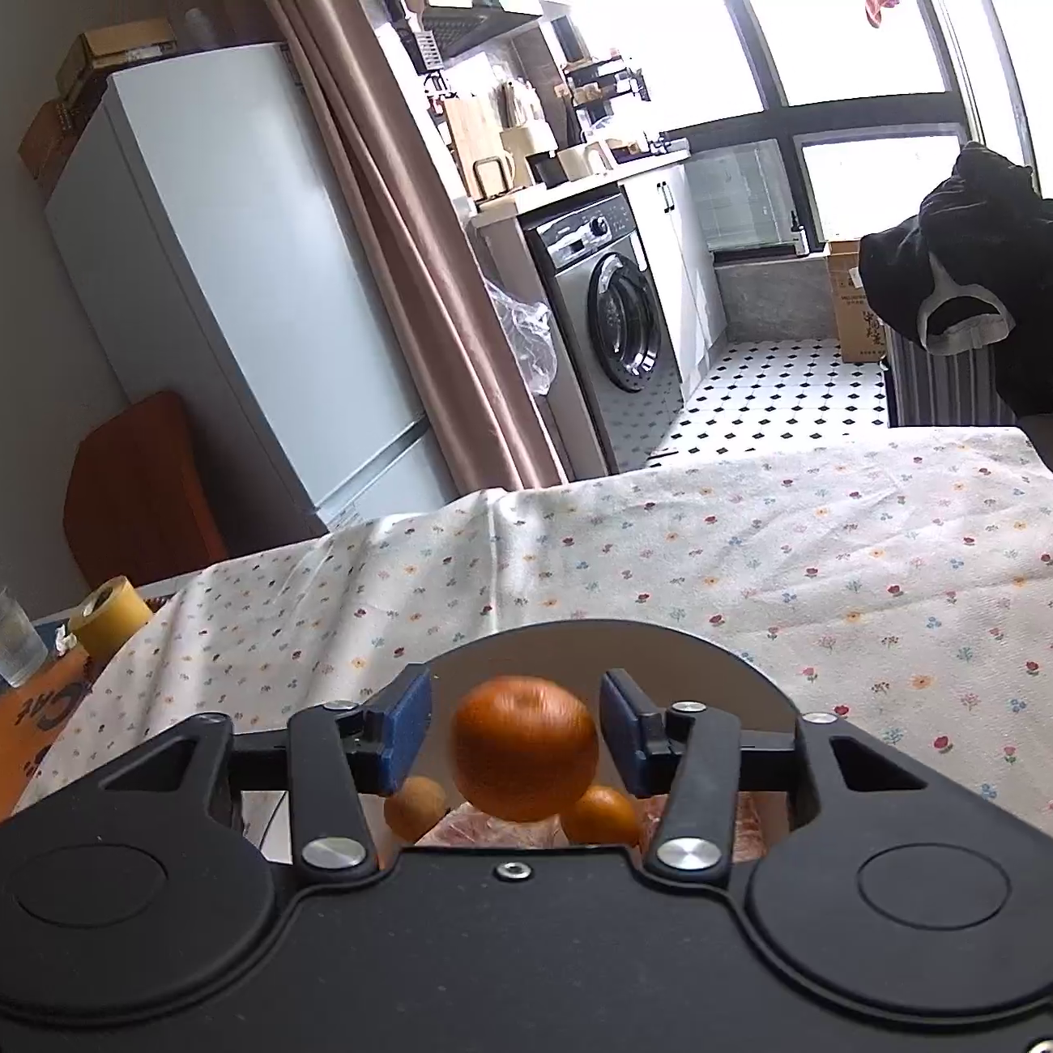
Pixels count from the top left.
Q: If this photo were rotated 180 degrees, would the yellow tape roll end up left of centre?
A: no
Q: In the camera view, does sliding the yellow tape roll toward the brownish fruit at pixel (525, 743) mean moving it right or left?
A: right
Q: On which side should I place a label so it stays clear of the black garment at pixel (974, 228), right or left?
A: left
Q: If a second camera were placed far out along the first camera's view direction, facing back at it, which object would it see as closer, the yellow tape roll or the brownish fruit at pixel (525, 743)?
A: the yellow tape roll
